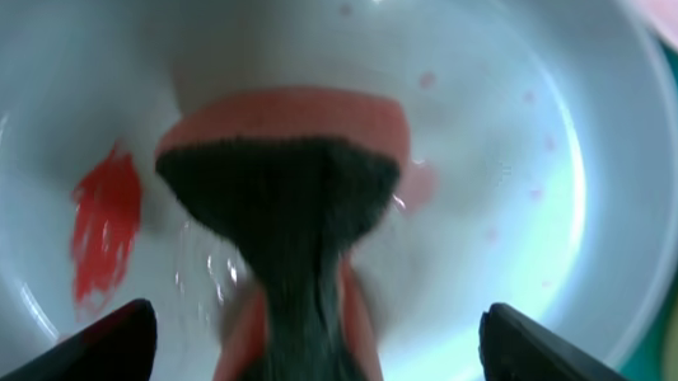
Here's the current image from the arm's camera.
whats closer to the camera the surface at (x=286, y=236) or the surface at (x=89, y=287) the surface at (x=286, y=236)
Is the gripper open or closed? The gripper is open.
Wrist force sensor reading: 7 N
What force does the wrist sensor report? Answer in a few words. 7 N
What is the distance between the pale blue plate at (x=522, y=137) and the surface at (x=555, y=367), measured point to point? approximately 5.6 centimeters
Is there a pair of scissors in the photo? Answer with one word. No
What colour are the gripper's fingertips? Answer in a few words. Black.
